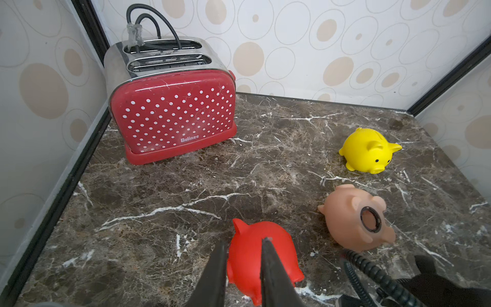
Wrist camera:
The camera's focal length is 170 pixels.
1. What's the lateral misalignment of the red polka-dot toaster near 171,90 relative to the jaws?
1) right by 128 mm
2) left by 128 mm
2
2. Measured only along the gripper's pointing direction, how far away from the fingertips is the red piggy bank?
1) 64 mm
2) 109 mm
2
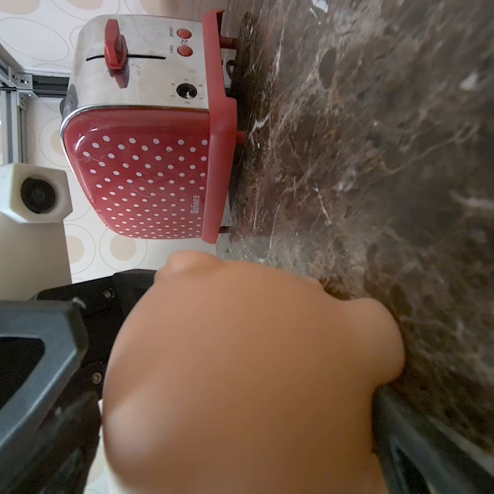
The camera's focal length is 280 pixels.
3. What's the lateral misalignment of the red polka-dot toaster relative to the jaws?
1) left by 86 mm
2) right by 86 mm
1
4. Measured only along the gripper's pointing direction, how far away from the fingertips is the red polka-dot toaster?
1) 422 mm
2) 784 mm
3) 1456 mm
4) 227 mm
4
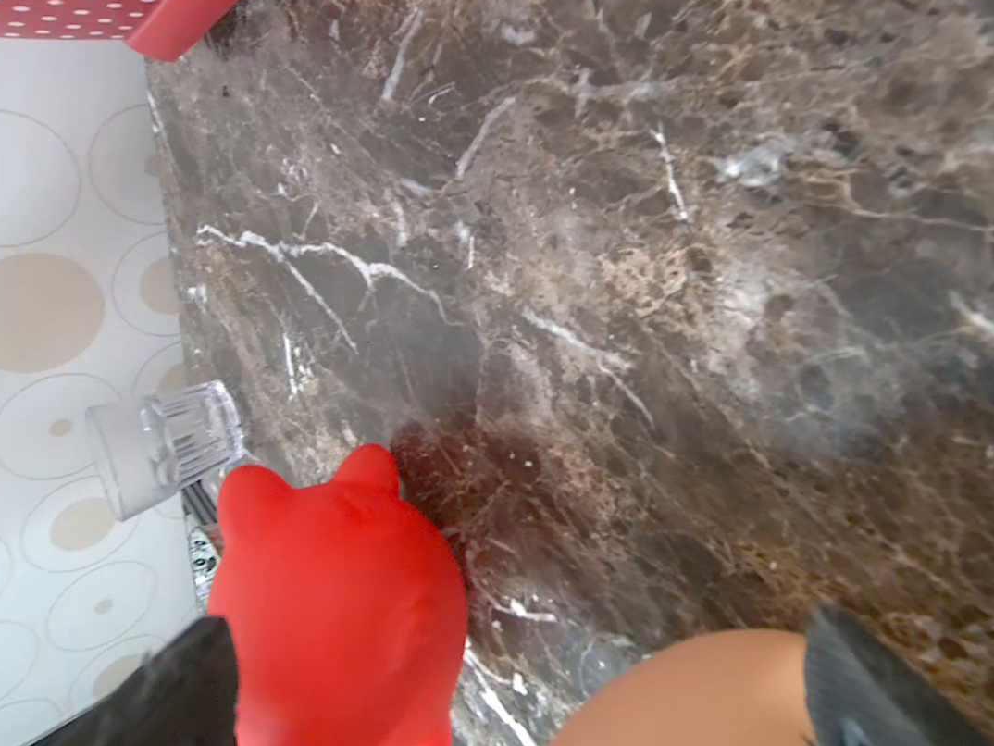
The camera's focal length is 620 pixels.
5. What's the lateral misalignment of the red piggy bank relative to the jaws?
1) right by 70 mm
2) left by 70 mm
2
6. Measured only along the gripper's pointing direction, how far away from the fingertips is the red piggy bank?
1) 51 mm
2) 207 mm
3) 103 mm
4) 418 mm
3
